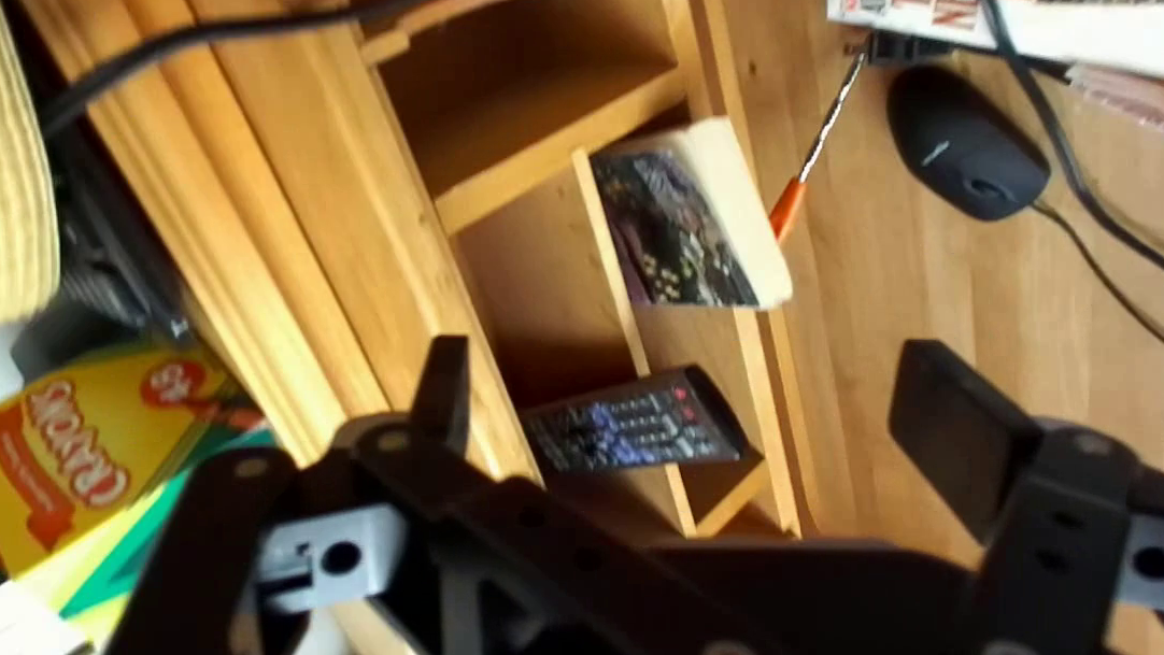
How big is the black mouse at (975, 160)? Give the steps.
Actual size ≈ 10.4 cm
Opposite edges: (893, 83), (1024, 206)
Size in the image = √((1024 − 893)² + (206 − 83)²) = 180 px
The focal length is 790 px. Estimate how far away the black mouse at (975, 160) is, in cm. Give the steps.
Depth = focal length × actual size ÷ size in the image = 790 × 10.4 ÷ 180 = 45.6 cm
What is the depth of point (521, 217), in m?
0.439
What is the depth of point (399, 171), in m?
0.256
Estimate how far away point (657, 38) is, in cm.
40.9
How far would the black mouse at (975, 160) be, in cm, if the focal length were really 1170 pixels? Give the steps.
Depth = focal length × actual size ÷ size in the image = 1170 × 10.4 ÷ 180 = 67.6 cm
